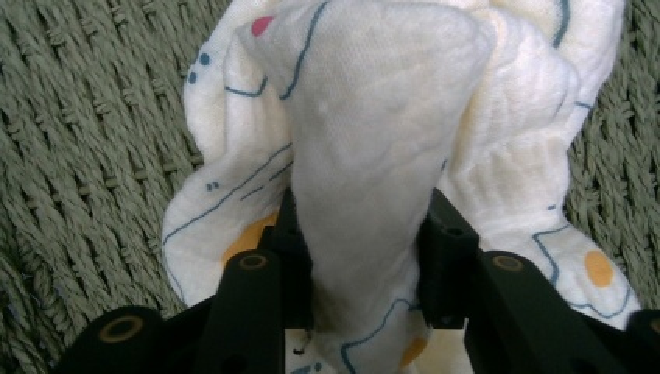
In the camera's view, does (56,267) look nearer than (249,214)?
No

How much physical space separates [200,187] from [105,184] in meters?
0.05

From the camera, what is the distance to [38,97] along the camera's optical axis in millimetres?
110

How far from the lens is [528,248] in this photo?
0.09 metres

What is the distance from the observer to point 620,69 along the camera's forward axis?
0.10 metres

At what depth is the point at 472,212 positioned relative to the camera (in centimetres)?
9.2

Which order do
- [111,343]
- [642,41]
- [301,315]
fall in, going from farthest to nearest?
[642,41]
[301,315]
[111,343]

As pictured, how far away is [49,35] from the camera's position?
0.11 meters

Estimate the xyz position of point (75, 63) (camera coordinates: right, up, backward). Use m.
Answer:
(-0.082, 0.040, -0.109)

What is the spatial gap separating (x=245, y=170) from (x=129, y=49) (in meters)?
0.06

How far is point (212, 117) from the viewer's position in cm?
8.8

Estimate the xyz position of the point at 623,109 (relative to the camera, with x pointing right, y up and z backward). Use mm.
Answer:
(95, 25, -108)

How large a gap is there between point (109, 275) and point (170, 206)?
0.05m

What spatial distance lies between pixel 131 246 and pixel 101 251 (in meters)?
0.01

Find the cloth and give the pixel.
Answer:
(374, 133)

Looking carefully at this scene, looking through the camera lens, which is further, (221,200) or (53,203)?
(53,203)

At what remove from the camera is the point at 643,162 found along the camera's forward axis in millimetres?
111

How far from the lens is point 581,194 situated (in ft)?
0.37
